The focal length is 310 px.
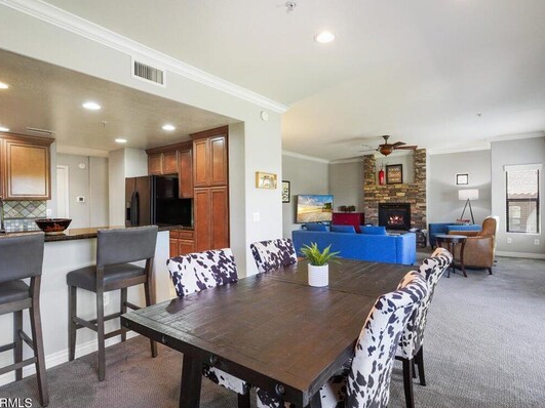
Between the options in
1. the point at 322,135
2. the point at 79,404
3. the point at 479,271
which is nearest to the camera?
the point at 79,404

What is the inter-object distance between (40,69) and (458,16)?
3110 millimetres

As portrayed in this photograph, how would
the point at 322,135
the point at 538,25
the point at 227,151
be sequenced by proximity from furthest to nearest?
the point at 322,135
the point at 227,151
the point at 538,25

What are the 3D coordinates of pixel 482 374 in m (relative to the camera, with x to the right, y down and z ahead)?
(1.56, 1.27, 2.20)

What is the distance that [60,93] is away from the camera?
282 cm

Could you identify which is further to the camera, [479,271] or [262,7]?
[479,271]

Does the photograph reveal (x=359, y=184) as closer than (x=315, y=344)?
No

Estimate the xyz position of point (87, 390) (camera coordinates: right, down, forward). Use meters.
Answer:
(-1.27, 1.29, 2.18)

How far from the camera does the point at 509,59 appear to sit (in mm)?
3026

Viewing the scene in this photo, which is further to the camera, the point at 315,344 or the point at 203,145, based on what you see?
the point at 203,145

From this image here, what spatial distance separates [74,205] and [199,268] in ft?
21.9

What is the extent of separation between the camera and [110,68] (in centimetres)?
250

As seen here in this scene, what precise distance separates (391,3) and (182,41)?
1639mm

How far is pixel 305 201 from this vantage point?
30.6ft

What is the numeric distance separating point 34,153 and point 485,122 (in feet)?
24.9

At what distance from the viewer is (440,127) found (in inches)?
234

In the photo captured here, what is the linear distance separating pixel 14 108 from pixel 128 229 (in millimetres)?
2097

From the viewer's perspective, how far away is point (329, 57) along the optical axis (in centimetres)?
282

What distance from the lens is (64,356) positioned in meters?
2.59

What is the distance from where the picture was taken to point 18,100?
3.05 metres

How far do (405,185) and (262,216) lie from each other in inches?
245

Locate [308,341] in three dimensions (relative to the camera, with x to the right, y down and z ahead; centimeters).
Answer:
(14, 54, 118)

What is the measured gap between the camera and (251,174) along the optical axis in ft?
12.4
